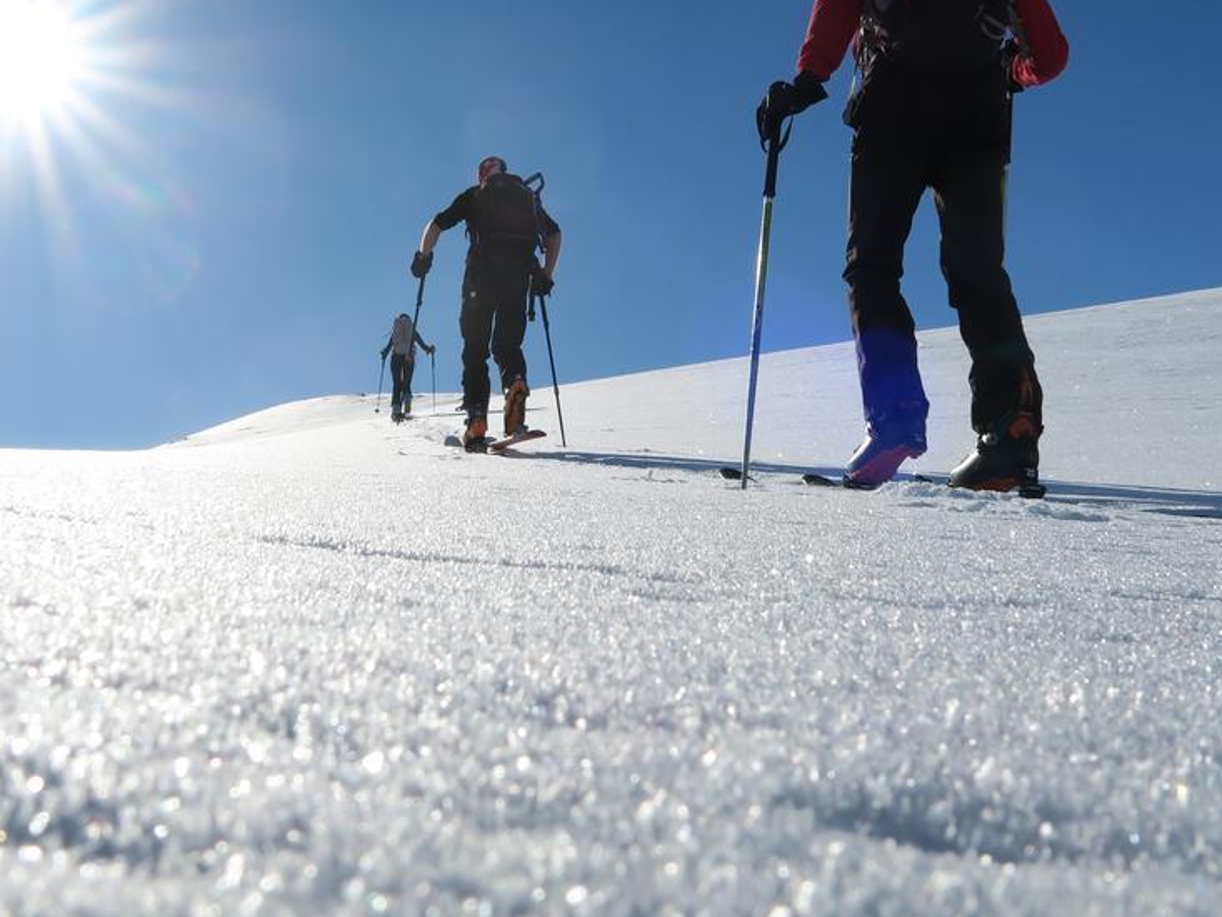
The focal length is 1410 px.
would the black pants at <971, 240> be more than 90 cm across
No
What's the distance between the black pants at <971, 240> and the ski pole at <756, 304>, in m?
The distance is about 0.701 m.
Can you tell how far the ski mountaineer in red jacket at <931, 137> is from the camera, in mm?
Depth: 3573 mm.
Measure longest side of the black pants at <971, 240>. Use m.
It's 0.914 m long.
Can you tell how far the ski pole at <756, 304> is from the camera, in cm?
About 400.5 cm.
